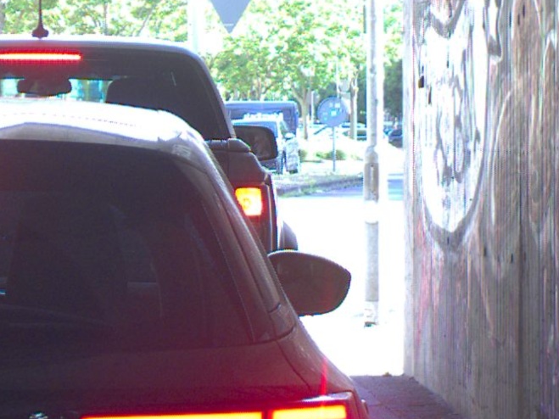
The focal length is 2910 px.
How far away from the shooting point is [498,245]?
13272 mm

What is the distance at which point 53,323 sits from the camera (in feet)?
16.8

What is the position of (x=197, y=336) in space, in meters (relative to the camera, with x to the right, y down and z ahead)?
(-0.13, 0.20, 4.57)

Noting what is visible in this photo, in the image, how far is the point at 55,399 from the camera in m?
4.41

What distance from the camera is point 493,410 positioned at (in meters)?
13.1

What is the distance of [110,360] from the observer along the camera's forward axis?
452cm

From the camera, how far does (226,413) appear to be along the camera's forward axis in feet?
14.4

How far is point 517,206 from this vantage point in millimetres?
12777

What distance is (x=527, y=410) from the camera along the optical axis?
40.6 ft

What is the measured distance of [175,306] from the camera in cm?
464
